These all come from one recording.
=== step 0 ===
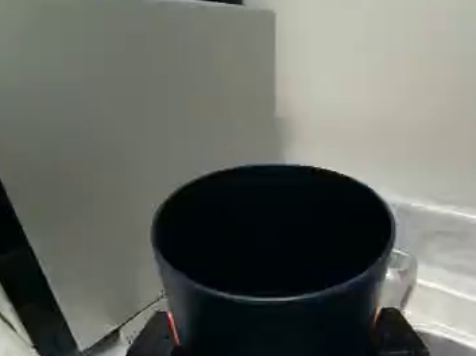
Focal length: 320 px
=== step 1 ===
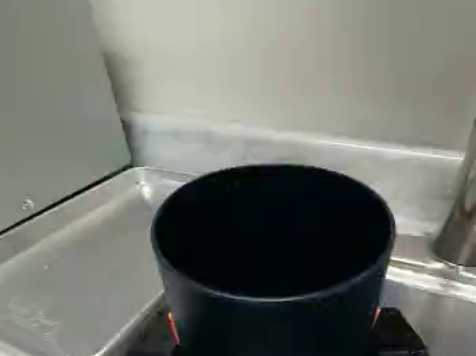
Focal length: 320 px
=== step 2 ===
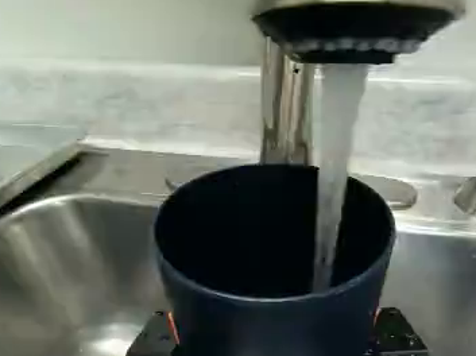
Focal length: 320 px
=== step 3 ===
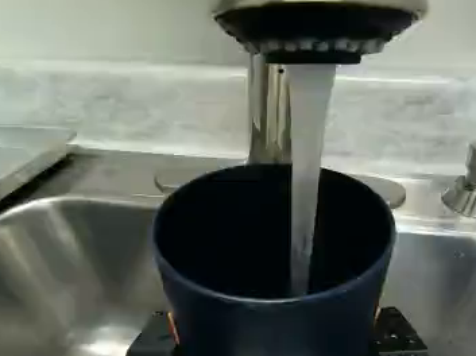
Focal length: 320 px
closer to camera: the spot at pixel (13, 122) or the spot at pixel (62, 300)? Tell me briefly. The spot at pixel (62, 300) sits closer.
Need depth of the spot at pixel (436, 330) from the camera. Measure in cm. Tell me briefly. Estimated at 28.7 cm.
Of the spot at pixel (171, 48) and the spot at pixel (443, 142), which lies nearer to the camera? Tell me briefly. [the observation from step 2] The closer one is the spot at pixel (443, 142).
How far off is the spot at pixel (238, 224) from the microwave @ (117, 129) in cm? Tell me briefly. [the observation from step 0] Looks like 19.1 cm.
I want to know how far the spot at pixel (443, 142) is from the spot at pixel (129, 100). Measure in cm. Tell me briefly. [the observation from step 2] About 37.2 cm apart.
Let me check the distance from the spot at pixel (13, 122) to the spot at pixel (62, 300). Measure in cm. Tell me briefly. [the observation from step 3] That's roughly 25.8 cm.
